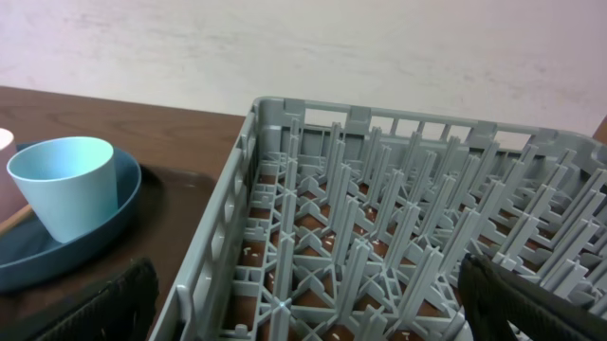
the surface at (127, 210) depth from viewpoint (cm): 29
closer: the surface at (119, 241) or the surface at (469, 196): surface at (119, 241)
the surface at (57, 69)–the surface at (556, 140) distance (cm): 87
the surface at (556, 140) vs the surface at (117, 75) closest: surface at (556, 140)
distance camera to the surface at (57, 69) (cm): 58
the surface at (383, 59) depth (cm): 53
